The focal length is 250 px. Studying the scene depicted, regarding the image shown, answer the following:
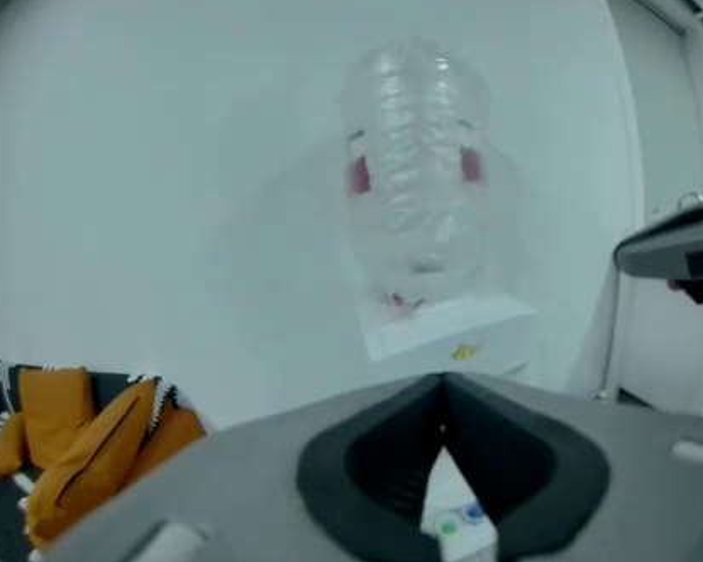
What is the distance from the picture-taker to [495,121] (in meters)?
0.55

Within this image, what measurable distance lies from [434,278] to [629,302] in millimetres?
939

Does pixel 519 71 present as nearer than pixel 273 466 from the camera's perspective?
No

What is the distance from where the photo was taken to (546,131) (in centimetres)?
54.7

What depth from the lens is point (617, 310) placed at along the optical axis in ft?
2.25

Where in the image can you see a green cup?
(449, 525)

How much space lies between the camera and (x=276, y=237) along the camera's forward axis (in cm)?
64.4

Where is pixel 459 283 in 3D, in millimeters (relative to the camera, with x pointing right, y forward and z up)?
(217, 486, -9)

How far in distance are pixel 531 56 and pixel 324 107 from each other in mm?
686

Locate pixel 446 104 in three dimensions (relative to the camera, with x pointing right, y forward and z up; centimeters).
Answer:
(16.1, 38.7, 33.5)

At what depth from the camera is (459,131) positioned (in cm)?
40.2

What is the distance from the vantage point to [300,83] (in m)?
0.55

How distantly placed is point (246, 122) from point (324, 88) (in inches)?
8.41

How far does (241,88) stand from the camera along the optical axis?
0.57m

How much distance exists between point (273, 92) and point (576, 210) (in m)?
0.99

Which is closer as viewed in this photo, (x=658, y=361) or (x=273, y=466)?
(x=273, y=466)

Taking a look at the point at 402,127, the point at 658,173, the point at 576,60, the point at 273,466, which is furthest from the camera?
the point at 658,173

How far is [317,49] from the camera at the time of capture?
528 mm
